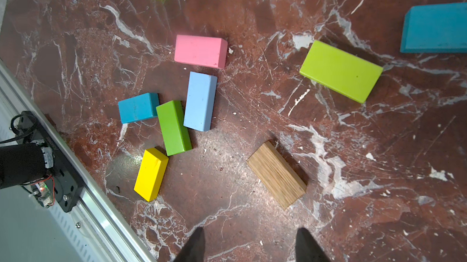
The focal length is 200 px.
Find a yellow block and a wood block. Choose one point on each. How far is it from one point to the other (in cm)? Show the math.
Yellow block: at (153, 162), depth ≈ 26.0 cm
Wood block: at (269, 165), depth ≈ 20.3 cm
Difference in the image plane ≈ 14.4 cm
Depth difference = 26.0 - 20.3 = 5.7 cm
Distance = sqrt(difference in the image plane^2 + depth difference^2) = sqrt(14.4^2 + 5.7^2) = 15.5 cm
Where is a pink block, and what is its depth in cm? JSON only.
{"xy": [197, 50], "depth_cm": 22.4}
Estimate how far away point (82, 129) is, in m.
0.335
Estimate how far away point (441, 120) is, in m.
0.162
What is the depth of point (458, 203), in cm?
16.1
